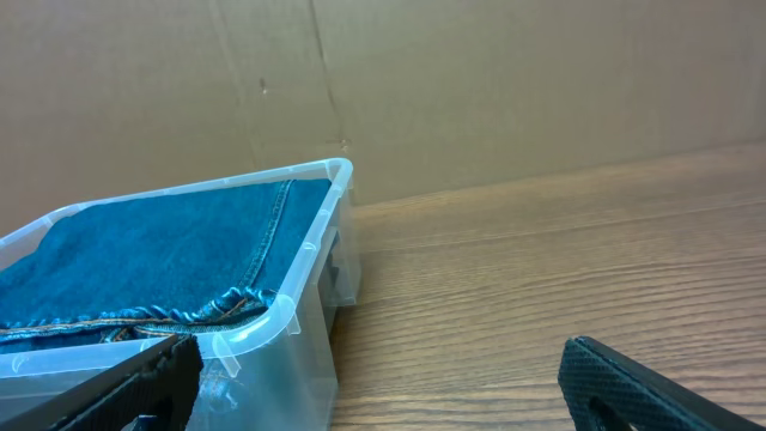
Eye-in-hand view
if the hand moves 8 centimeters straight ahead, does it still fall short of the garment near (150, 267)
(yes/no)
Yes
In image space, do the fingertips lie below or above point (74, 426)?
The fingertips appear above point (74, 426) in the picture.
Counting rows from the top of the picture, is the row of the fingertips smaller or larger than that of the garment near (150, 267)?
The row number is larger for the fingertips.
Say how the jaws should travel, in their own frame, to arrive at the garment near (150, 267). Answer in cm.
The gripper should go 18.5 centimeters left, 9.6 centimeters down and 19.0 centimeters forward.
